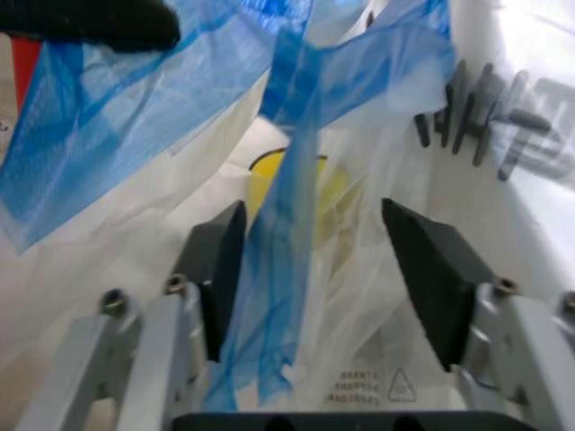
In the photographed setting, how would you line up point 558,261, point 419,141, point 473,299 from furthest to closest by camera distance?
point 419,141 > point 558,261 > point 473,299

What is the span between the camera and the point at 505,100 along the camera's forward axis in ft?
0.54

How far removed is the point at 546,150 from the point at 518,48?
4.7 cm

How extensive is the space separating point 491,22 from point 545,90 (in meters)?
0.04

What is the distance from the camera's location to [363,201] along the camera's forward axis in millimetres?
226

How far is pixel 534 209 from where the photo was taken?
15.4 cm

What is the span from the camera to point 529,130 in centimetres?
15.7

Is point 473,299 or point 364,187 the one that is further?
point 364,187

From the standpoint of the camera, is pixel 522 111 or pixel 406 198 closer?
pixel 522 111

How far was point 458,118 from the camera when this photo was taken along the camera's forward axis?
186 mm

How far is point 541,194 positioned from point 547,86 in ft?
0.14

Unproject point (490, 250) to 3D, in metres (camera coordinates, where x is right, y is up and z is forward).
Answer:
(0.123, -0.015, 0.173)

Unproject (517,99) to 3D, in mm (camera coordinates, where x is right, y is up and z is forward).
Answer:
(131, 50, 162)

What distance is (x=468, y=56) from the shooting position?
0.593 feet

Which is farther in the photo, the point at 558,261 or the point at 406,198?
the point at 406,198

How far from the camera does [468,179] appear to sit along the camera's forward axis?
182 millimetres

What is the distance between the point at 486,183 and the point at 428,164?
0.04m

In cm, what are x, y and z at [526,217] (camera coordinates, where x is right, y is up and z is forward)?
(13.2, 0.0, 15.7)

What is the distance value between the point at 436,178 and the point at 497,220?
0.04m

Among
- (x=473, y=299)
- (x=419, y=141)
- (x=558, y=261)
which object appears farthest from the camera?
(x=419, y=141)

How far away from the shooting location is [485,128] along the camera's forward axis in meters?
0.17

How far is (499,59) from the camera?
0.17 meters

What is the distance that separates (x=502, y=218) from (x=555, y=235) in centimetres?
2.4
